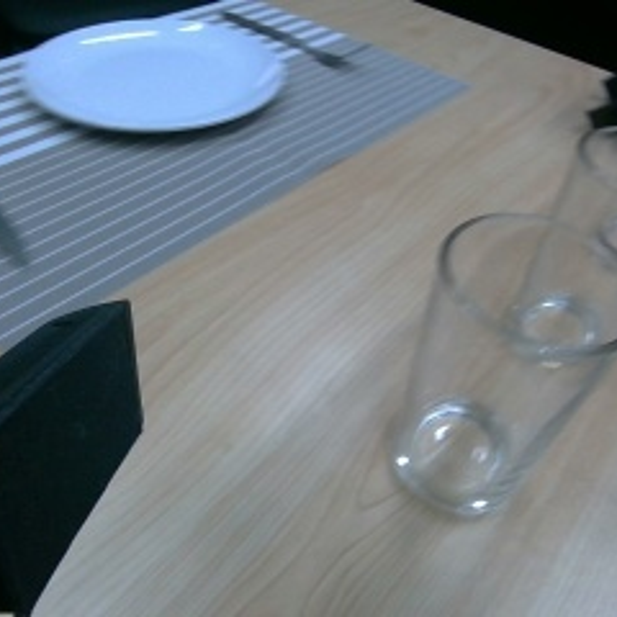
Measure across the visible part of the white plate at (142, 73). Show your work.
Real size ≈ 20.0 cm
Edges: (24, 74), (284, 74)
Size in the image = 284 − 24 = 260 px
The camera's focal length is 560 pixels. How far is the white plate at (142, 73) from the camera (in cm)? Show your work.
Distance from the camera = focal length × real size / size in the image = 560 × 20.0 / 260 = 43.1 cm
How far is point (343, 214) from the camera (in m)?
0.37
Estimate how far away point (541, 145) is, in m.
0.45
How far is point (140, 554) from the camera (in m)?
0.21
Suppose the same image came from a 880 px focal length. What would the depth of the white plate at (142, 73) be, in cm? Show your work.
Distance from the camera = focal length × real size / size in the image = 880 × 20.0 / 260 = 67.7 cm
